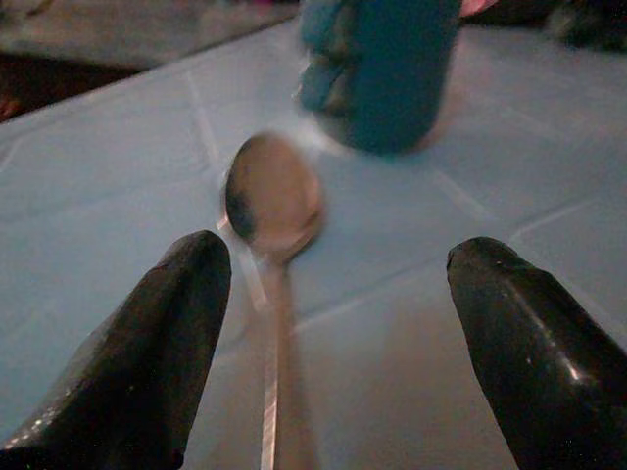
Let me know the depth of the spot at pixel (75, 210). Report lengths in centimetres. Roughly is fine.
Approximately 19 centimetres.
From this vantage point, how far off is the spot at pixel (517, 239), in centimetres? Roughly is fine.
That's 17 centimetres.
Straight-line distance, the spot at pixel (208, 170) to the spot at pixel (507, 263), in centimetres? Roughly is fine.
It comes to 18 centimetres.
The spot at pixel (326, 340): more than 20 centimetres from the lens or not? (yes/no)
no
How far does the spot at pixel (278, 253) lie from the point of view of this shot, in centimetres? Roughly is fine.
Estimated at 16 centimetres.
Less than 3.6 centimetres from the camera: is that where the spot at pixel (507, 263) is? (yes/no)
no
